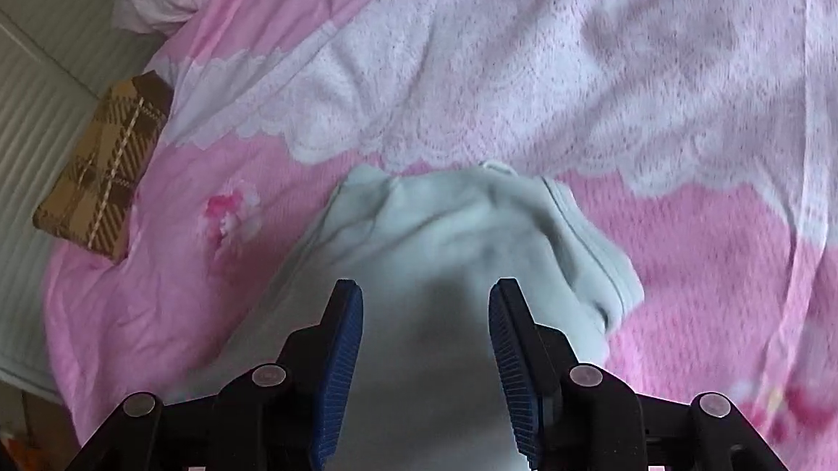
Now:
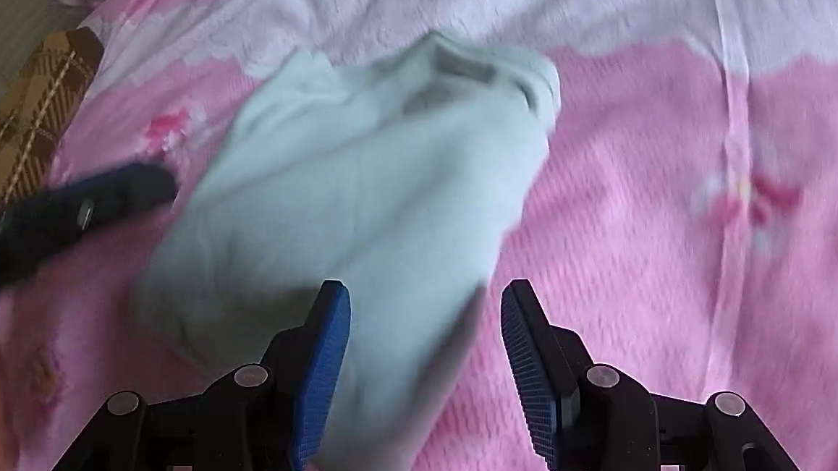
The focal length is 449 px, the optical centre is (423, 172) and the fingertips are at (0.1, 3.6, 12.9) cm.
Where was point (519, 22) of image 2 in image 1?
[571, 124]
